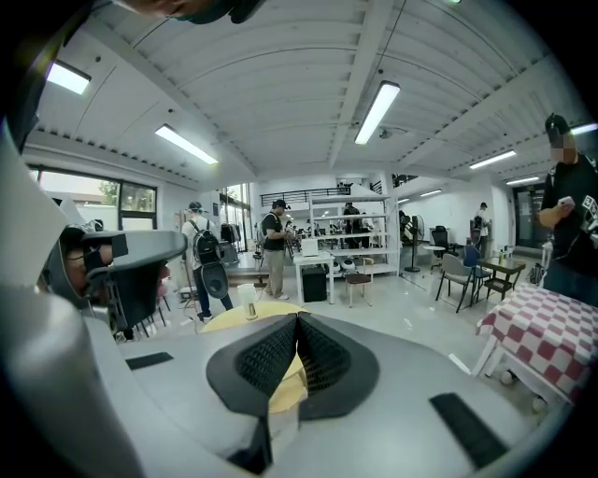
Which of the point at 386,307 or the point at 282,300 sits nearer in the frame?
the point at 386,307

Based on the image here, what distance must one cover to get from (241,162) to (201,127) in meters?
1.239

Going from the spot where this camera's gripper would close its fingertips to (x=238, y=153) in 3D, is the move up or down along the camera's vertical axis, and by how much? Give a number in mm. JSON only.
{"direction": "up", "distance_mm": 1839}

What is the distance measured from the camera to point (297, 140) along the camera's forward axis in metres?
2.342

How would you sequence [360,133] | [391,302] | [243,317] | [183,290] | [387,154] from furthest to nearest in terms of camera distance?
[387,154]
[183,290]
[391,302]
[360,133]
[243,317]

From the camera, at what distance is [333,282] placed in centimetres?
209.8

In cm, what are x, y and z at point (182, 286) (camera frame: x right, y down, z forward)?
(-261.2, 98.4, 253.8)

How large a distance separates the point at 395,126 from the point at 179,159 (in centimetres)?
415.1

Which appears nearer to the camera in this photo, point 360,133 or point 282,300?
point 360,133

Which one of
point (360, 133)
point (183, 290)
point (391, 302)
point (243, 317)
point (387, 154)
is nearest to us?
point (243, 317)

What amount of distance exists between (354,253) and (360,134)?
2267 millimetres

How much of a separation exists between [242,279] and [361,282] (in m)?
2.766

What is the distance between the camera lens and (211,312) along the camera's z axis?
2004 millimetres

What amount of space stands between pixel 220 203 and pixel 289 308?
5.176 m

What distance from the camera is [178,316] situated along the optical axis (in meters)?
1.713

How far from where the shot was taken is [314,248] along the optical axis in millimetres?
2239

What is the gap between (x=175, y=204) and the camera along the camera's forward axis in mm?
2755

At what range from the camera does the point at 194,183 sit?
129.95 inches

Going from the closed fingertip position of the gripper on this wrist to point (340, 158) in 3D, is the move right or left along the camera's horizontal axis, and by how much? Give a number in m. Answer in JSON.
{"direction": "right", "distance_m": 1.036}

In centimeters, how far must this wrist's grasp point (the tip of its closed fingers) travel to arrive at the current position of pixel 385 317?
210.7

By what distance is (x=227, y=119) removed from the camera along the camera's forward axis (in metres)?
1.541

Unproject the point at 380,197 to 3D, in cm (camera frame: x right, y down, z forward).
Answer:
(202.3, -111.6, 310.6)

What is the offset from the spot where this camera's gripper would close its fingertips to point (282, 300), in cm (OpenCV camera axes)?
(-29.2, 99.6, 231.8)

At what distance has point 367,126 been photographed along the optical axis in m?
1.467

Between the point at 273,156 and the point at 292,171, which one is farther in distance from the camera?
the point at 292,171

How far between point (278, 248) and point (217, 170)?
8.762 feet

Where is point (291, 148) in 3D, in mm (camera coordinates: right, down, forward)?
(-170, -1960, 2616)
